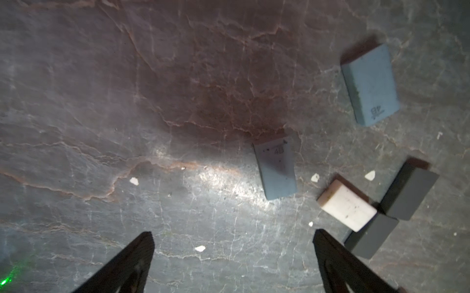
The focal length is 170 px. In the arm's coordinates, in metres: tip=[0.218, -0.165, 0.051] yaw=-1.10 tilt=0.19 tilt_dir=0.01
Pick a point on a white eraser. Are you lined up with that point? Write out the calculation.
White eraser: at (346, 205)
Where the gripper would land: (228, 195)
Gap right in the picture ≈ 0.096 m
Gap up in the picture ≈ -0.007 m
Picture right, in the arm's axes = (cos(yaw), sin(yaw)) = (cos(-1.10), sin(-1.10)) = (0.454, -0.891)
Picture up, in the arm's axes = (-sin(yaw), cos(yaw)) = (0.891, 0.454)
Move = gap right × picture right + gap up × picture up = 0.096 × (0.454, -0.891) + (-0.007) × (0.891, 0.454) = (0.037, -0.089) m
Goal = tip + move = (0.218, -0.165) + (0.037, -0.089) = (0.255, -0.254) m
Length of the move = √(0.037² + (-0.089)²) = 0.096 m
Lined up (within 0.02 m)? 0.096 ≥ 0.02, so no
